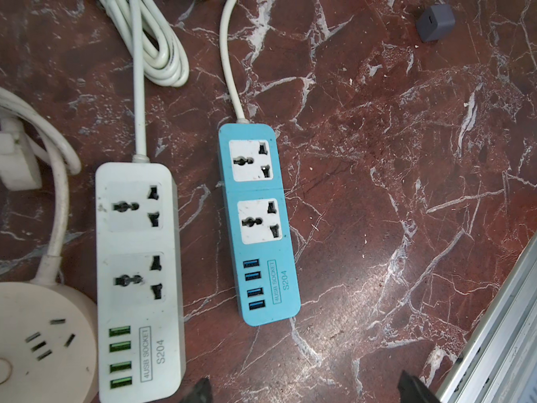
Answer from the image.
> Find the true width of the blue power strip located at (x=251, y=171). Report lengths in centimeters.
4.9
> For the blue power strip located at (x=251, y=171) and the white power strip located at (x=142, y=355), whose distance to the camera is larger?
blue power strip
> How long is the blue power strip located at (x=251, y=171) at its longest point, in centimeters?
15.8
